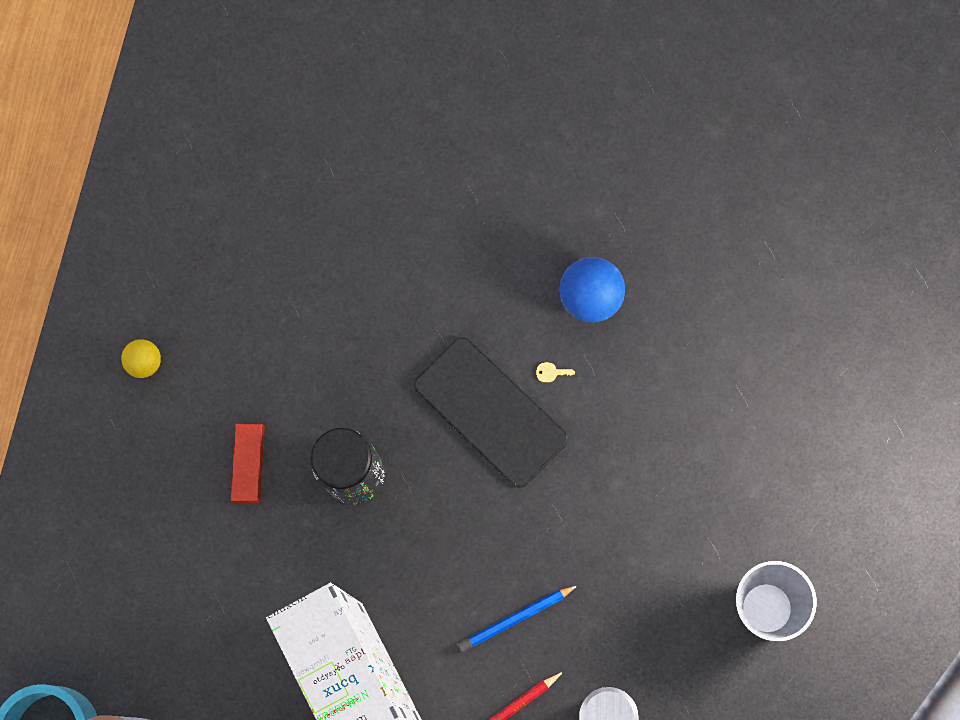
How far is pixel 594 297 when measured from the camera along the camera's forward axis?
165.6 cm

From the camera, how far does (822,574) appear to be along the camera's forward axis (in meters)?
1.641

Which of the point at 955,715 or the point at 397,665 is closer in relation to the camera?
the point at 955,715

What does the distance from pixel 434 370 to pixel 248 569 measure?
0.276 meters

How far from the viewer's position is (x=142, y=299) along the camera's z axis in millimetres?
1750

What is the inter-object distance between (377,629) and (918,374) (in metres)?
0.603

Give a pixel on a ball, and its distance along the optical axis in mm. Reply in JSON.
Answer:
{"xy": [592, 289], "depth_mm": 1654}

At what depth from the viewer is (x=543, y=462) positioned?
1.675 metres

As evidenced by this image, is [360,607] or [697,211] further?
[697,211]

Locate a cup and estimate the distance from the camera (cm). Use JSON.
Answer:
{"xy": [776, 601], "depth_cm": 163.4}

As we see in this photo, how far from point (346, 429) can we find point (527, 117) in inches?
16.12

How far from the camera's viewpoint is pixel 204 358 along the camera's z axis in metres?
1.731

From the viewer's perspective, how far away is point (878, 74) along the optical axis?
175.8 cm

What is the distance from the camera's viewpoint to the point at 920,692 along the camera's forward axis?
5.280 ft

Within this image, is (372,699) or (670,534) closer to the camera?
(372,699)

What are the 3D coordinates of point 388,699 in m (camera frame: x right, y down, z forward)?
(-0.079, 0.292, 1.426)

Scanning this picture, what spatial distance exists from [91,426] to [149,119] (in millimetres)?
341

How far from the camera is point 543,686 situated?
5.326ft

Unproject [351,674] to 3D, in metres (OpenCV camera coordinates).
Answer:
(-0.111, 0.272, 1.433)
